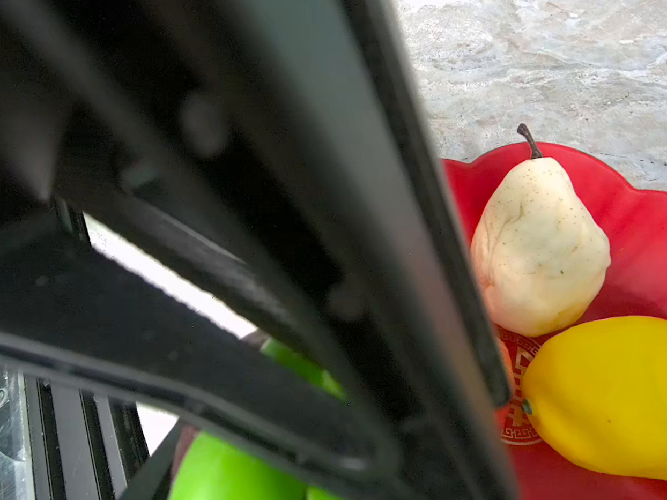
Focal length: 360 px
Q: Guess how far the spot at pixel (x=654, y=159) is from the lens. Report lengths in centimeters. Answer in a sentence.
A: It's 27.6 centimeters away.
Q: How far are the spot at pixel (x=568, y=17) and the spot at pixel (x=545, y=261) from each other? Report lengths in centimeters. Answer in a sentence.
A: They're about 29.9 centimeters apart.
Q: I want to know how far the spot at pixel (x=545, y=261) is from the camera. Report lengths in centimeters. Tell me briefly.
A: 18.8 centimeters from the camera.
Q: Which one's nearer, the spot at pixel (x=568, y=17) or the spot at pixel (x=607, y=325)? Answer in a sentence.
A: It's the spot at pixel (x=607, y=325).
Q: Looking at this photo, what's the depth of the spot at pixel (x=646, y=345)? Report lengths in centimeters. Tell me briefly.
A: Roughly 17.0 centimeters from the viewpoint.
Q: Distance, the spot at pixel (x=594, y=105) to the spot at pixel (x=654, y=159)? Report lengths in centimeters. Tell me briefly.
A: Close to 6.0 centimeters.
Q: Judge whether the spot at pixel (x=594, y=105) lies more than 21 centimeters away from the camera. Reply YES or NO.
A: YES
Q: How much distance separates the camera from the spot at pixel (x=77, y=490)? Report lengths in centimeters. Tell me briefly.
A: 22.9 centimeters from the camera.
